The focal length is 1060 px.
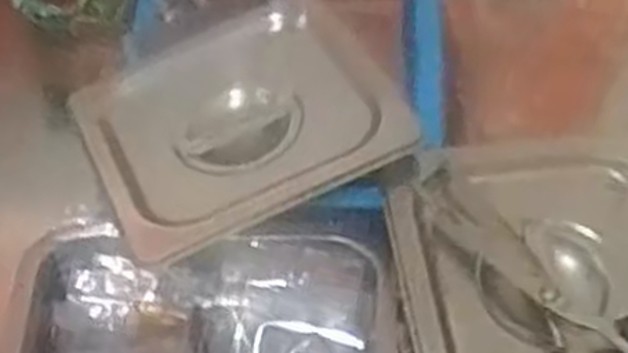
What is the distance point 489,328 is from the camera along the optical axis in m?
0.549

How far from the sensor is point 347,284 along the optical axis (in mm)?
575

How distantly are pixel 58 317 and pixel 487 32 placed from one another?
12.75 inches

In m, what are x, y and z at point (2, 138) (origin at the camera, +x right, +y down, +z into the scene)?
(-0.220, -0.027, 0.736)

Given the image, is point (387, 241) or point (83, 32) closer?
point (387, 241)

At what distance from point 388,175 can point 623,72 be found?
186 mm

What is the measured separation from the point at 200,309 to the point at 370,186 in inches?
4.57

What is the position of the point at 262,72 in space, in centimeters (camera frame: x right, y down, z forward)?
(-3.1, -6.3, 64.9)

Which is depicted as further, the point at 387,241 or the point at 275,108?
the point at 275,108

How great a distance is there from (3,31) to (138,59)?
185 mm

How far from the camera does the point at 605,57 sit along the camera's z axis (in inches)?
26.89

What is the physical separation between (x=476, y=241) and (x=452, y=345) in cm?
6.4

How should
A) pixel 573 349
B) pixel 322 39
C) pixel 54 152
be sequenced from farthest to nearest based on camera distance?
pixel 54 152, pixel 322 39, pixel 573 349

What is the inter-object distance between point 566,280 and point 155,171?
0.233 meters

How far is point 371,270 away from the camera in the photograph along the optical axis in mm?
574

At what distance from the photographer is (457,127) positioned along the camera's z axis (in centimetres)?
69.1

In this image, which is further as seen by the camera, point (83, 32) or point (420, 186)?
point (83, 32)

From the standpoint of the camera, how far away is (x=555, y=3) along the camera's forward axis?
2.253 ft

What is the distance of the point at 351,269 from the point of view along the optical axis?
0.577 metres

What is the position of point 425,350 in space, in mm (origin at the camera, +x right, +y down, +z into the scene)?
(56, 88, 532)

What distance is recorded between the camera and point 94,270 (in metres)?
0.594

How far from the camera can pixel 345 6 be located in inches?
27.01

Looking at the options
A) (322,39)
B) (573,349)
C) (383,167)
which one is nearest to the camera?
(573,349)
